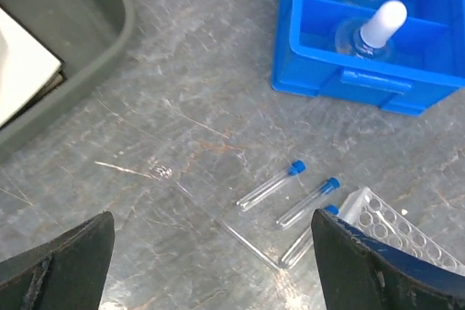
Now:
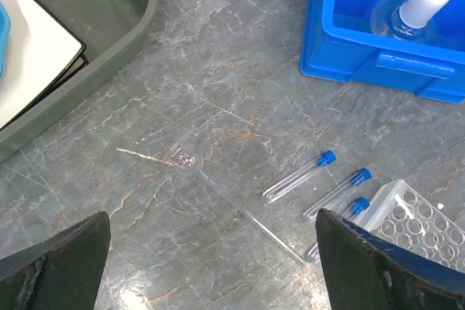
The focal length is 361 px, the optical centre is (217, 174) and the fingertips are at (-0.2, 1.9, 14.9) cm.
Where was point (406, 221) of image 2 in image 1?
[372, 226]
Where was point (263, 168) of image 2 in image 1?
[238, 179]
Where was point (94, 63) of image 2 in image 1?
[73, 79]
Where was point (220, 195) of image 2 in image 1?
[197, 206]
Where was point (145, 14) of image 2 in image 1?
[122, 32]
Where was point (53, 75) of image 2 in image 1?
[32, 91]
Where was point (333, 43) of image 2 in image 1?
[300, 61]
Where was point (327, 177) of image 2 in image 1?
[299, 186]
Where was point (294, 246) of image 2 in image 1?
[269, 253]
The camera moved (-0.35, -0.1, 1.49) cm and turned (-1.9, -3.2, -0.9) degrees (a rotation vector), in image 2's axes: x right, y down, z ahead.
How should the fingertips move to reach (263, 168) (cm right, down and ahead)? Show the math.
Match in image 1: (238, 179)
Lens distortion: small
Without the rotation = (238, 179) rotated by (1.9, 3.2, 0.9) degrees = (258, 168)
Parallax in x = 258 - 263 = -5 px, too small to triangulate
Estimated depth ≈ 37.3 cm
Right of the camera = (x - centre x) × depth / focal length = (263 - 217) × 37.3 / 361 = 4.8 cm
Down from the camera = (y - centre y) × depth / focal length = (168 - 174) × 37.3 / 361 = -0.6 cm
From the fingertips = (right, down, depth) - fingertips = (4.8, -0.6, 37.3) - (-0.2, 1.9, 14.9) = (5.0, -2.5, 22.4) cm
Would the fingertips close on that exact spot? no
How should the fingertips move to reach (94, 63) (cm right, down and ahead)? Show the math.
Match in image 1: (73, 79)
Lens distortion: small
Without the rotation = (73, 79) rotated by (1.9, 3.2, 0.9) degrees = (96, 66)
Parallax in y = 66 - 63 = 3 px, too small to triangulate
Estimated depth ≈ 31.9 cm
Right of the camera ≈ -11.0 cm
Down from the camera ≈ -9.9 cm
From the fingertips = (right, down, depth) - fingertips = (-11.0, -9.9, 31.9) - (-0.2, 1.9, 14.9) = (-10.8, -11.8, 17.0) cm
Would the fingertips close on that exact spot? no
